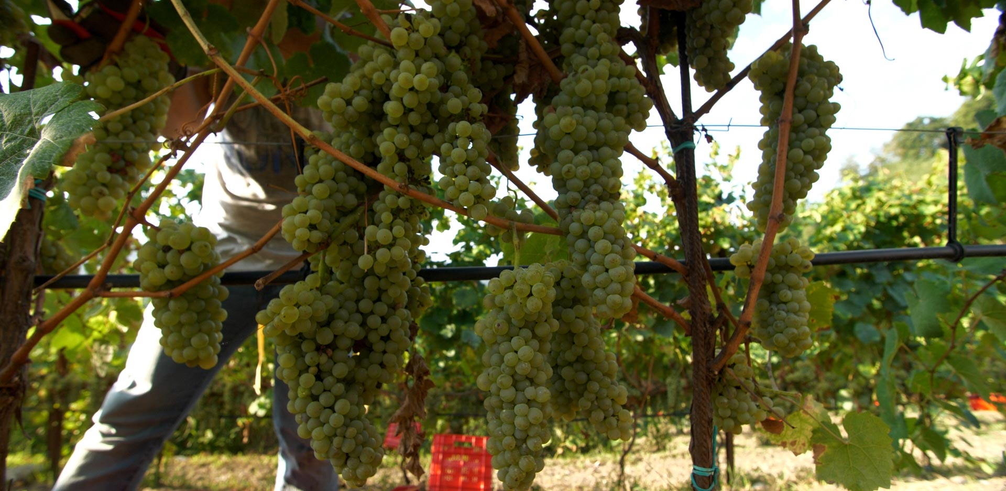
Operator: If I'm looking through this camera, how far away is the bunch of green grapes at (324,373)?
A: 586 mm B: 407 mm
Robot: A
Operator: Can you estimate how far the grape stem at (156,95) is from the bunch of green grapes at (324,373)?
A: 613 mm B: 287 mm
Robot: B
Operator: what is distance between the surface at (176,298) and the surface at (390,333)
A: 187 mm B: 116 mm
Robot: A
